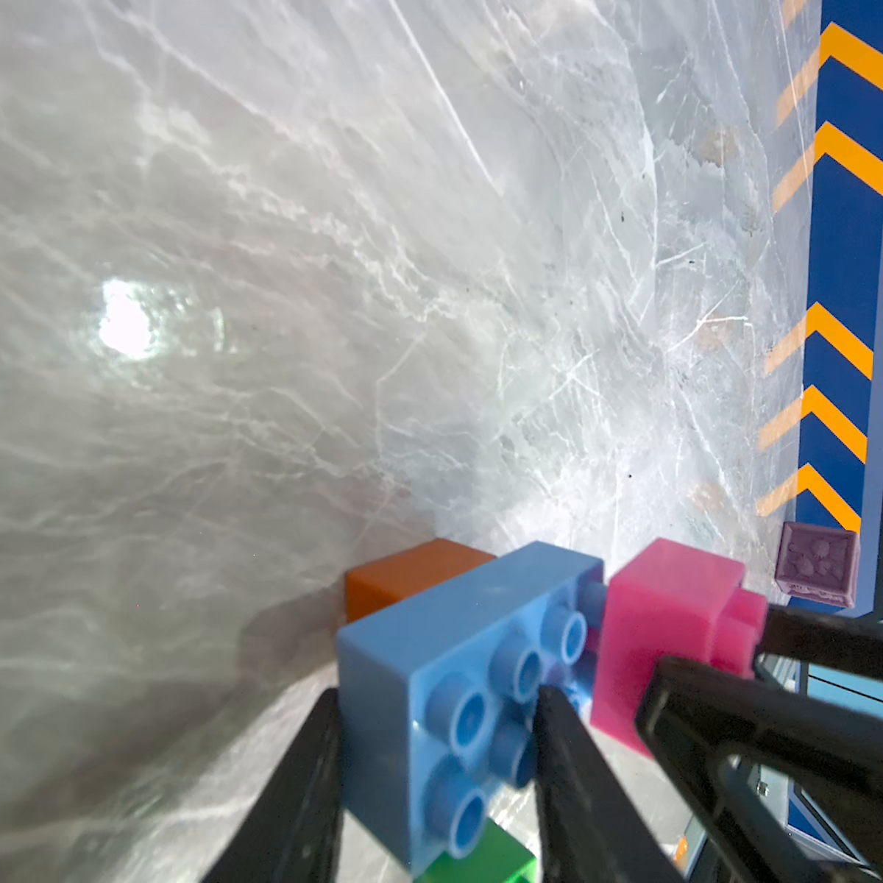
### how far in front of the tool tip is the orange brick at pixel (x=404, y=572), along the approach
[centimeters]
~2.4cm

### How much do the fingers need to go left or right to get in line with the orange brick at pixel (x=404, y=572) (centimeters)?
0.9cm left

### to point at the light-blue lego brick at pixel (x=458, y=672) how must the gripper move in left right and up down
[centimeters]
0.2cm right, then 2.0cm up

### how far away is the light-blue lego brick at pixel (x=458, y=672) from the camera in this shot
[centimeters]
~8.0cm

